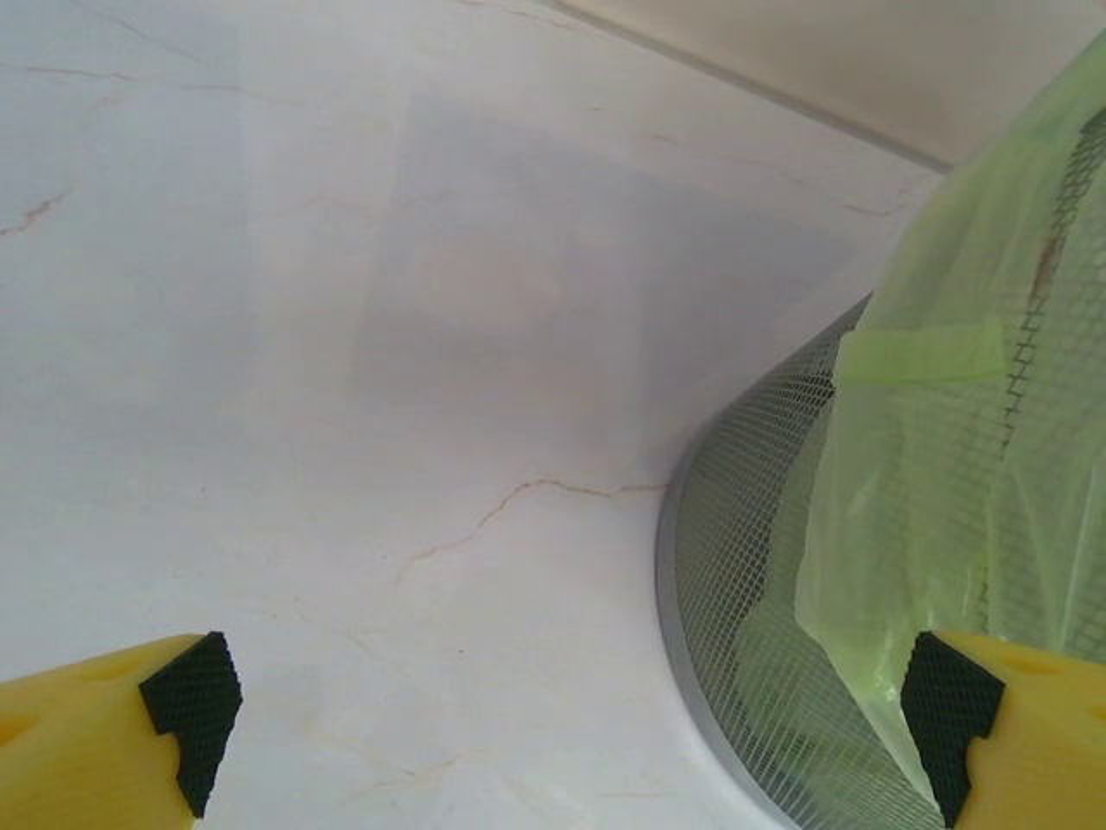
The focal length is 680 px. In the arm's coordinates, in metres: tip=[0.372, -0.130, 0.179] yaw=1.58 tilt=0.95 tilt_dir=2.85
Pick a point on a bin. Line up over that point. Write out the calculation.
Bin: at (813, 569)
Going straight down, the gripper lands at: (382, 706)
Offset right in the picture ≈ 0.089 m
Offset up in the picture ≈ 0.030 m
Picture right, in the arm's axes = (cos(yaw), sin(yaw)) = (cos(1.58), sin(1.58)) = (-0.009, 1.000)
Picture up, in the arm's axes = (-sin(yaw), cos(yaw)) = (-1.000, -0.009)
Move = offset right · picture right + offset up · picture up = 0.089 · (-0.009, 1.000) + 0.030 · (-1.000, -0.009) = (-0.031, 0.089) m
Target = tip + move = (0.372, -0.130) + (-0.031, 0.089) = (0.341, -0.041) m
Length of the move = √((-0.031)² + 0.089²) = 0.094 m
Lined up before moving (within 0.02 m)? 0.094 ≥ 0.02, so no
